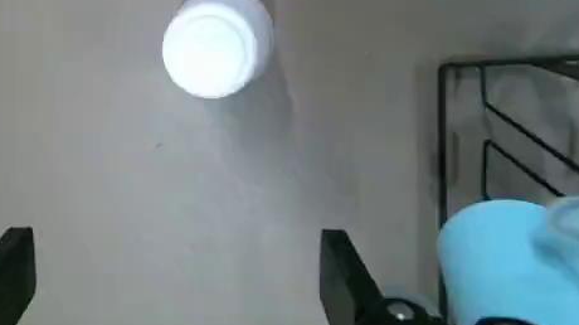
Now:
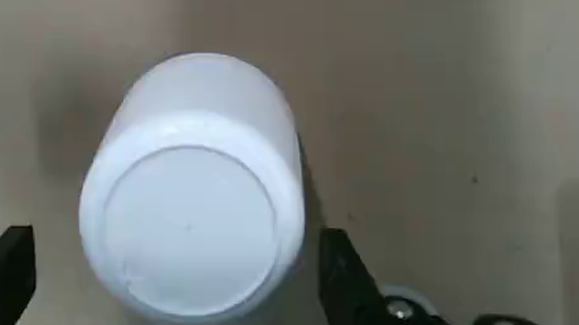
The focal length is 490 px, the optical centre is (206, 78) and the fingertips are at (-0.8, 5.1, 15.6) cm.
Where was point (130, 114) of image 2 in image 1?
[188, 4]
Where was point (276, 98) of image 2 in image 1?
[257, 1]
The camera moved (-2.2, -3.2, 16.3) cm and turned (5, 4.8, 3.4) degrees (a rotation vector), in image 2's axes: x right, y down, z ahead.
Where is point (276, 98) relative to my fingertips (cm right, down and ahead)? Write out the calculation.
Match in image 1: (257, 1)
Lens distortion: small
Corrected for the turn = (257, 1) rotated by (-5, -4.8, -3.4) degrees = (212, 43)
Shift in x = 212 - 276 = -64 px
Pixels from centre = 212 - 206 = 6 px
Depth = (focal length × move right - pixels from centre × move ahead) / shift = (490 × (-2.2) - 6 × 16.3) / (-64) = (-1078 - 97.8) / (-64) = -1175.8 / (-64) = 18.4 cm
Right of the camera = (x - centre x) × depth / focal length = (276 - 206) × 18.4 / 490 = 2.6 cm
Down from the camera = (y - centre y) × depth / focal length = (98 - 78) × 18.4 / 490 = 0.8 cm
Offset = (right, down, depth) - fingertips = (2.6, 0.8, 18.4) - (-0.8, 5.1, 15.6) = (3.4, -4.3, 2.8) cm
Between the fingers? no
